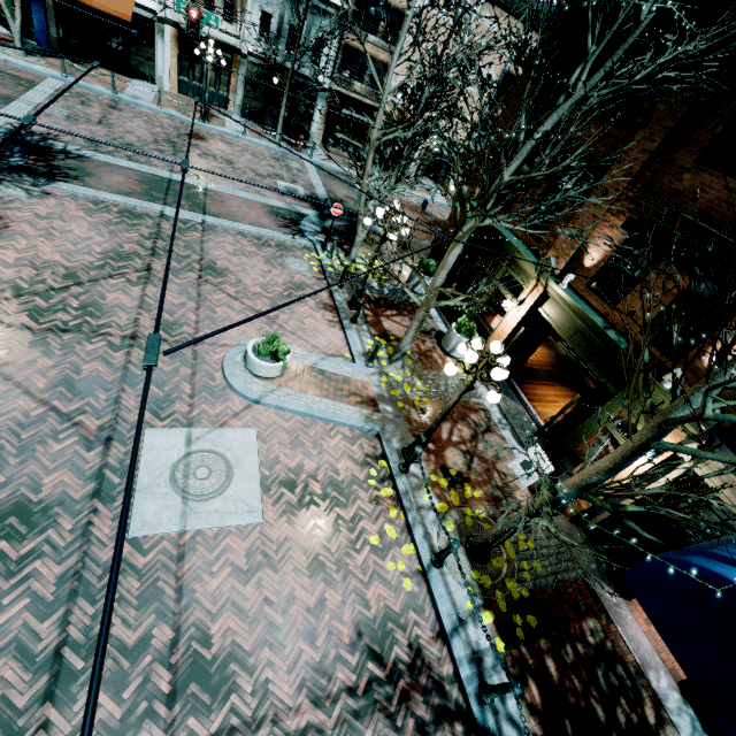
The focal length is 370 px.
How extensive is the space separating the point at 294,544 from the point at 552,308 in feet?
28.9

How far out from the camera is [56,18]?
1923 cm

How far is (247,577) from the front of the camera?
593cm

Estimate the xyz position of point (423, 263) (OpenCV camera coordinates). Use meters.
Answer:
(2.20, -4.11, 14.53)

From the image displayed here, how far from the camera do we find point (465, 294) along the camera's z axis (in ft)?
28.0

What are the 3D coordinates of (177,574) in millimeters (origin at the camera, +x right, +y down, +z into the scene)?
(-2909, 3155, 5625)

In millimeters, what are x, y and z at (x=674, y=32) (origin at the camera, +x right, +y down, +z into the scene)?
(6649, -7273, 7984)

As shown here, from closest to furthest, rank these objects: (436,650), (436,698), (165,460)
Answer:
(436,698), (436,650), (165,460)

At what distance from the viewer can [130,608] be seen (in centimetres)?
515

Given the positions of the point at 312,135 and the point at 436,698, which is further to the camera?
the point at 312,135

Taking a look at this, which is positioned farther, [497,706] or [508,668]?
[508,668]

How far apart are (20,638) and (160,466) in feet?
8.78

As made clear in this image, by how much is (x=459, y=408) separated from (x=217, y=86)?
25294mm

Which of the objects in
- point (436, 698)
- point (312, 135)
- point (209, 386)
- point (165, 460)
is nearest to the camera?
point (436, 698)

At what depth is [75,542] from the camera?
5.45 m

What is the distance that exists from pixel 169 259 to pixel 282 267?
35.4 feet

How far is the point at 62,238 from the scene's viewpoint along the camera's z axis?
9.95m

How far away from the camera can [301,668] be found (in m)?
5.38

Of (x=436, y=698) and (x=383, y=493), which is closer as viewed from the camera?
(x=436, y=698)

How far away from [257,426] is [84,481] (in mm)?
3039

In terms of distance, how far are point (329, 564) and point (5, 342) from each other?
7646 millimetres

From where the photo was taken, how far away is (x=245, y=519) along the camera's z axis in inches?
258

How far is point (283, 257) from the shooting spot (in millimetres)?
13547
